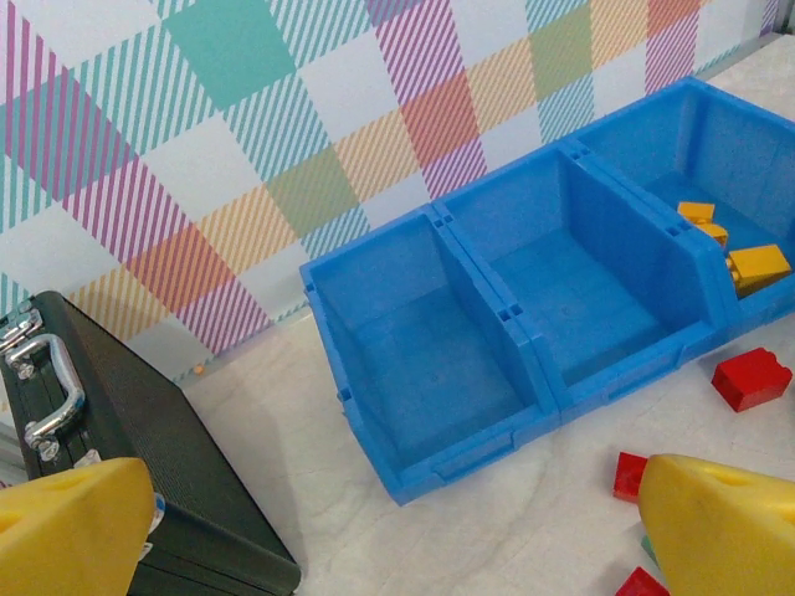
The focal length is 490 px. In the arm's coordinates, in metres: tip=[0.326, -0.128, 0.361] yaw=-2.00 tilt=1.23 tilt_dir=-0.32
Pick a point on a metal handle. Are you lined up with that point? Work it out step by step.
Metal handle: pixel (40, 433)
Going straight down, the gripper lands: below the picture
Offset right in the picture ≈ -0.265 m
Offset up in the picture ≈ 0.108 m
Picture right, in the arm's axes = (cos(yaw), sin(yaw)) = (cos(-2.00), sin(-2.00)) = (-0.416, -0.909)
Picture up, in the arm's axes = (-sin(yaw), cos(yaw)) = (0.909, -0.416)
Move = offset right * picture right + offset up * picture up = -0.265 * (-0.416, -0.909) + 0.108 * (0.909, -0.416) = (0.208, 0.196) m
Goal = tip + move = (0.326, -0.128) + (0.208, 0.196) = (0.534, 0.068) m
Length of the move = sqrt(0.208^2 + 0.196^2) = 0.286 m
Lined up (within 0.02 m)? 0.286 >= 0.02, so no
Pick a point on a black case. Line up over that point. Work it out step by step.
Black case: pixel (216, 545)
Going straight down, the gripper lands: below the picture
Offset right in the picture ≈ -0.180 m
Offset up in the picture ≈ 0.060 m
Picture right, in the arm's axes = (cos(yaw), sin(yaw)) = (cos(-2.00), sin(-2.00)) = (-0.416, -0.909)
Picture up, in the arm's axes = (-sin(yaw), cos(yaw)) = (0.909, -0.416)
Move = offset right * picture right + offset up * picture up = -0.180 * (-0.416, -0.909) + 0.060 * (0.909, -0.416) = (0.129, 0.139) m
Goal = tip + move = (0.326, -0.128) + (0.129, 0.139) = (0.455, 0.011) m
Length of the move = sqrt(0.129^2 + 0.139^2) = 0.190 m
Lined up before the move (within 0.02 m)? 0.190 >= 0.02, so no
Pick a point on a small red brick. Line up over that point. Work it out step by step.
Small red brick: pixel (630, 466)
Going straight down, the gripper lands: below the picture
Offset right in the picture ≈ 0.097 m
Offset up in the picture ≈ 0.125 m
Picture right, in the arm's axes = (cos(yaw), sin(yaw)) = (cos(-2.00), sin(-2.00)) = (-0.416, -0.909)
Picture up, in the arm's axes = (-sin(yaw), cos(yaw)) = (0.909, -0.416)
Move = offset right * picture right + offset up * picture up = 0.097 * (-0.416, -0.909) + 0.125 * (0.909, -0.416) = (0.073, -0.140) m
Goal = tip + move = (0.326, -0.128) + (0.073, -0.140) = (0.399, -0.268) m
Length of the move = sqrt(0.073^2 + (-0.140)^2) = 0.158 m
Lined up before the move (within 0.02 m)? 0.158 >= 0.02, so no
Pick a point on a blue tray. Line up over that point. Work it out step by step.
Blue tray: pixel (473, 344)
Going straight down, the gripper lands: below the picture
Offset right in the picture ≈ -0.010 m
Offset up in the picture ≈ 0.278 m
Picture right, in the arm's axes = (cos(yaw), sin(yaw)) = (cos(-2.00), sin(-2.00)) = (-0.416, -0.909)
Picture up, in the arm's axes = (-sin(yaw), cos(yaw)) = (0.909, -0.416)
Move = offset right * picture right + offset up * picture up = -0.010 * (-0.416, -0.909) + 0.278 * (0.909, -0.416) = (0.257, -0.107) m
Goal = tip + move = (0.326, -0.128) + (0.257, -0.107) = (0.583, -0.235) m
Length of the move = sqrt(0.257^2 + (-0.107)^2) = 0.278 m
Lined up before the move (within 0.02 m)? 0.278 >= 0.02, so no
